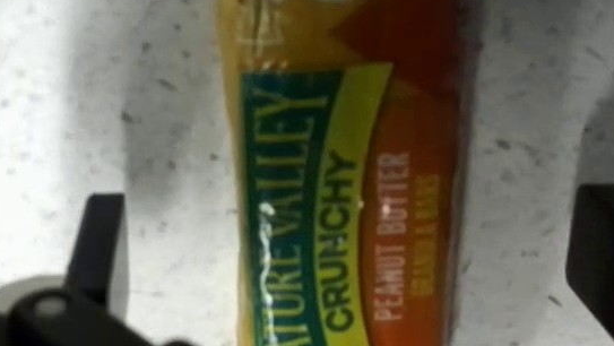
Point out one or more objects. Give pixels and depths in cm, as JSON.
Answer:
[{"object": "yellow bar", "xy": [345, 149], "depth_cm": 14.2}]

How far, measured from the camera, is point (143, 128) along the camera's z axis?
0.539 feet

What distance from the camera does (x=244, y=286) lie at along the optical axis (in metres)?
0.16

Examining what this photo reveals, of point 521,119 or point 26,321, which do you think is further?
point 521,119

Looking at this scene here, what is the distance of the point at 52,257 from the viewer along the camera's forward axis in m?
0.17

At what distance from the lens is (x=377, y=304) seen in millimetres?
156

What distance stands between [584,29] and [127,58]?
0.286 ft

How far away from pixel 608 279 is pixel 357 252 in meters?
0.04

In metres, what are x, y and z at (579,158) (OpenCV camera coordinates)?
(0.054, -0.003, 0.176)

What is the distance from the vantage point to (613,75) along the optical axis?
168 millimetres

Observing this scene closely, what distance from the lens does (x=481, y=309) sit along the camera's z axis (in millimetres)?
190

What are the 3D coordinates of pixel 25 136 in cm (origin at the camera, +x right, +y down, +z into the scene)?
(-5.7, -0.7, 16.3)

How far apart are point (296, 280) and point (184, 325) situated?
0.149 ft

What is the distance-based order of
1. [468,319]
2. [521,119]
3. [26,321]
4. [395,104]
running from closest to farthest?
[26,321] < [395,104] < [521,119] < [468,319]

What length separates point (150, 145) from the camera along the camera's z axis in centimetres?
16.6

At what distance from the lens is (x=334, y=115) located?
0.456ft

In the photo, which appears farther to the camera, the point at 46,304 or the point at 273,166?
the point at 273,166

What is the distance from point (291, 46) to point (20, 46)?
0.06 meters
